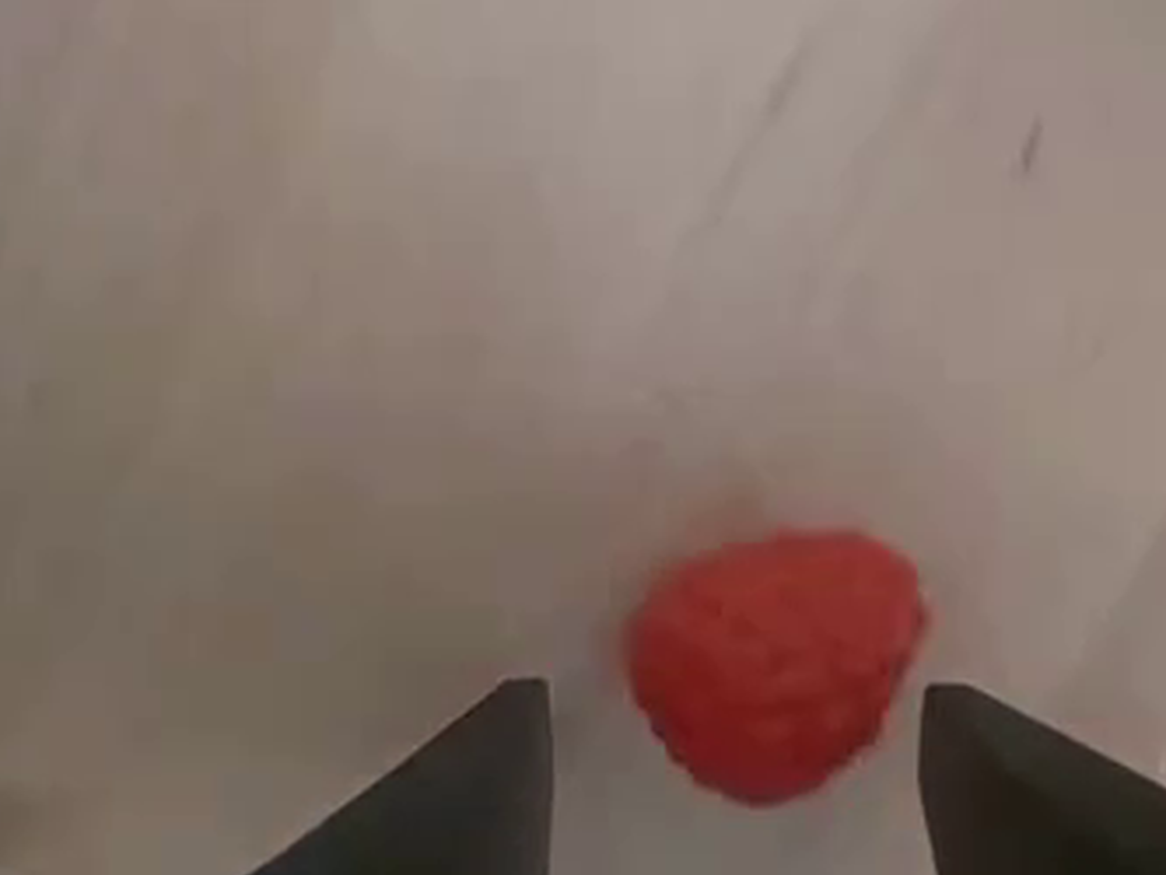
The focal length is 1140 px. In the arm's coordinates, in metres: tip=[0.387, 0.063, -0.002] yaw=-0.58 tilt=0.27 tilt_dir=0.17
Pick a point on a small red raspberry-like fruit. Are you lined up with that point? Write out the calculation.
Small red raspberry-like fruit: pixel (782, 666)
Where the gripper would land: (719, 750)
Offset right in the image: about 0.003 m
Offset up in the image: about 0.010 m
Image right, in the arm's axes = (cos(yaw), sin(yaw)) = (cos(-0.58), sin(-0.58)) = (0.836, -0.548)
Image up, in the arm's axes = (-sin(yaw), cos(yaw)) = (0.548, 0.836)
Move = offset right * image right + offset up * image up = 0.003 * (0.836, -0.548) + 0.010 * (0.548, 0.836) = (0.008, 0.007) m
Goal = tip + move = (0.387, 0.063) + (0.008, 0.007) = (0.395, 0.070) m
Distance to move = sqrt(0.008^2 + 0.007^2) = 0.011 m
Lined up (within 0.02 m)? 0.011 < 0.02, so yes
